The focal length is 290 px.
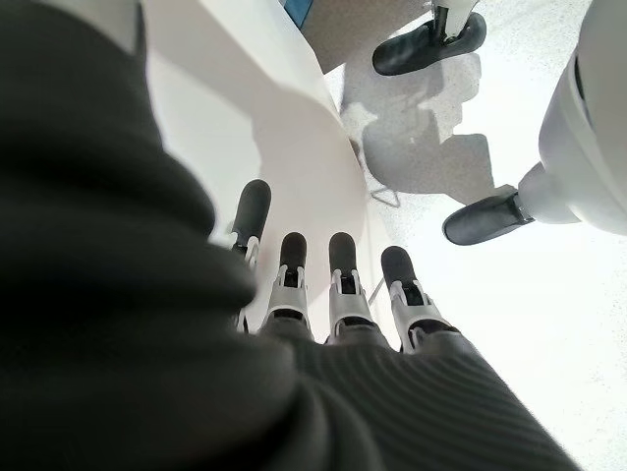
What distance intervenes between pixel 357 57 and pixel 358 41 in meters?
0.03

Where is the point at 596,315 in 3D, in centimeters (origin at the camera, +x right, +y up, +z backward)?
(46.7, -13.2, -51.1)

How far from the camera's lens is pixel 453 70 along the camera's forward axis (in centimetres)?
55.5

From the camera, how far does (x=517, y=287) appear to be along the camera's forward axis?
0.54 m

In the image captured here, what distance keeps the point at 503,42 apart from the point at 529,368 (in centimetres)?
56.9

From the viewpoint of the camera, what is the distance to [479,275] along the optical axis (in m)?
0.56

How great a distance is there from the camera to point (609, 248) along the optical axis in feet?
1.64

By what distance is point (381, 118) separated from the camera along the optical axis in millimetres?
597

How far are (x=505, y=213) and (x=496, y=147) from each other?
5.18 inches

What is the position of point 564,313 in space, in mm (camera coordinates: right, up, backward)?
(424, -132, -525)

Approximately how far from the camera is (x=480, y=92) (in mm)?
543

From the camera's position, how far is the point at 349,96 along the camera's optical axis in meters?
0.61

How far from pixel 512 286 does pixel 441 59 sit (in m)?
0.43

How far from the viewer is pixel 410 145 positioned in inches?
22.93

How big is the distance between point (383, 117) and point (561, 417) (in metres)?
0.63

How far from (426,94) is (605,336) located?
51.4 centimetres

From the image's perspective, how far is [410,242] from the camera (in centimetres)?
58.9

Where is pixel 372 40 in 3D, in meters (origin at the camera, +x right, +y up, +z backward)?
(0.118, 0.389, -0.599)
